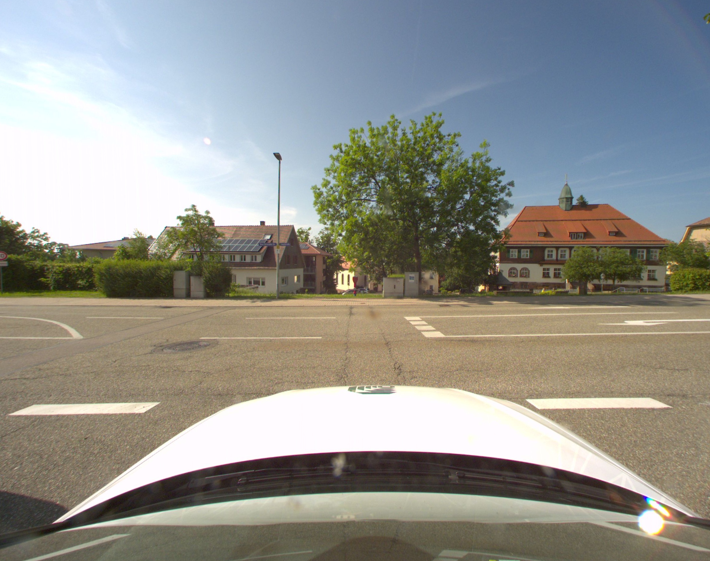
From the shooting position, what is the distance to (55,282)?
80.7 feet

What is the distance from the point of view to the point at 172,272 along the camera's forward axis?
652 inches

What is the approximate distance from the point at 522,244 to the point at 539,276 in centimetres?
684

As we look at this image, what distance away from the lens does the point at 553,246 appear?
5307cm

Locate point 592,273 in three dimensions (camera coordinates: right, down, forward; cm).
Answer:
(3669, -104, 4271)

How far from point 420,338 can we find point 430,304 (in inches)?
274

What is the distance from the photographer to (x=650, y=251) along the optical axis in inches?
1905

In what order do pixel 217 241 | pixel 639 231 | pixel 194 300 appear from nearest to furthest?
pixel 194 300 → pixel 217 241 → pixel 639 231

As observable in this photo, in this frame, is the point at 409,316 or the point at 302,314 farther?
the point at 302,314

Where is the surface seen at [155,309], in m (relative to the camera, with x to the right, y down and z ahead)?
(-8.95, 1.26, 13.34)

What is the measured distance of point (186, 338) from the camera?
7.13m

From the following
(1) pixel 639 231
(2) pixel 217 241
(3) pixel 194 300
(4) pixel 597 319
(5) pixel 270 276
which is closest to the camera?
(4) pixel 597 319

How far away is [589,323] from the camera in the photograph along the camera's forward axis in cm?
827

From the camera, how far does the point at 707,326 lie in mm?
7693

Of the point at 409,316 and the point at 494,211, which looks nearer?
the point at 409,316

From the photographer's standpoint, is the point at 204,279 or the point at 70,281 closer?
the point at 204,279

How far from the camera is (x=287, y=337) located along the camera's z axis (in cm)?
702

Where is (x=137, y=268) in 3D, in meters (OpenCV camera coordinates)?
(-12.22, -0.65, 16.77)

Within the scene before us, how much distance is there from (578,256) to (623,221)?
18284 mm

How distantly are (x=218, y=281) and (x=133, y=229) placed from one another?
16.8 meters

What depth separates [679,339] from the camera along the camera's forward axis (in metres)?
6.33

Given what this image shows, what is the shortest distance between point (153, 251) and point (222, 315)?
2297cm

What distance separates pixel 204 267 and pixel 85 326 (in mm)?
7970
